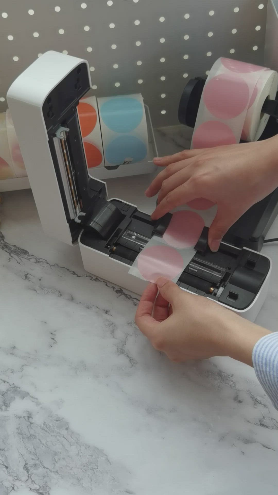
the label roll with blue dot seen at 123,130 observed depth = 0.78 m.
the label roll with orange dot seen at 91,131 depth estimate = 0.78 m.
distance from camera to the open printer lid seen at 42,139 = 0.65 m.
proximity winner the surface at 69,99 vs the surface at 193,112 = The surface at 69,99.
the label roll with pink dot seen at 15,148 depth (from camera) = 0.78 m.
the surface at 39,241 z distance from camera = 0.83 m.
range to the surface at 6,150 = 0.78 m.
